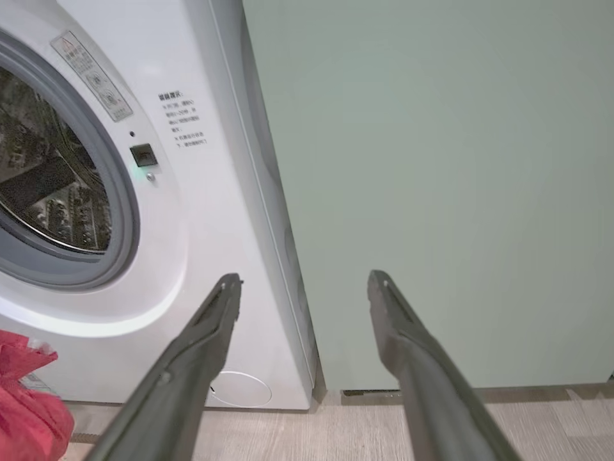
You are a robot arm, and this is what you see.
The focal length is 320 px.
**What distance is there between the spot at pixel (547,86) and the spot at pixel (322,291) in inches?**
~11.2 inches

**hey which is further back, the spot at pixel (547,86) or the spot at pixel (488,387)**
The spot at pixel (488,387)

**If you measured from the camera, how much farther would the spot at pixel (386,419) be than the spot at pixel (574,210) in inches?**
~8.7 inches

